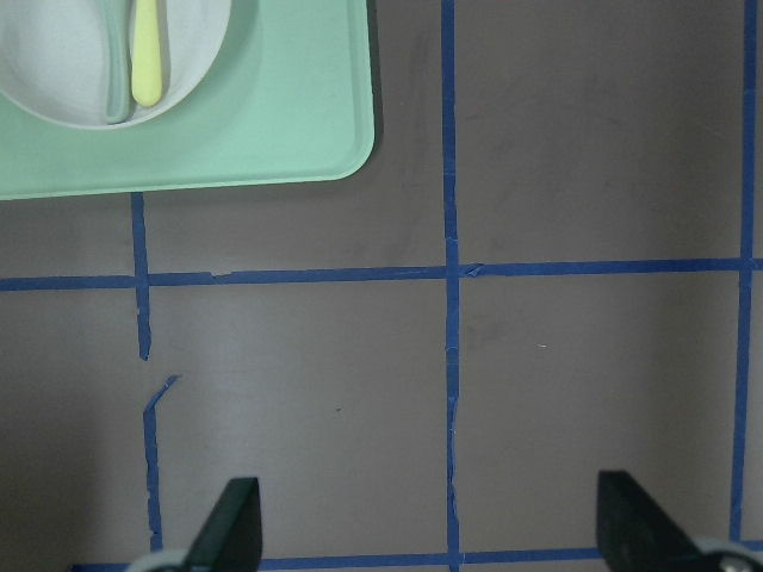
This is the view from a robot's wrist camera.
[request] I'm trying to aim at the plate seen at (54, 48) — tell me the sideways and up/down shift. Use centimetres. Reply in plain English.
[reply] Needs 26.4 cm to the left and 21.1 cm up to point at the plate seen at (54, 48).
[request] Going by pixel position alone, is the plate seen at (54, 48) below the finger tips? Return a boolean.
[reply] False.
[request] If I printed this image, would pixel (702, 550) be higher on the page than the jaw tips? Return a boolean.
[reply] False.
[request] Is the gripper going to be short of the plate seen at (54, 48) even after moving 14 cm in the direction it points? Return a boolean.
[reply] true
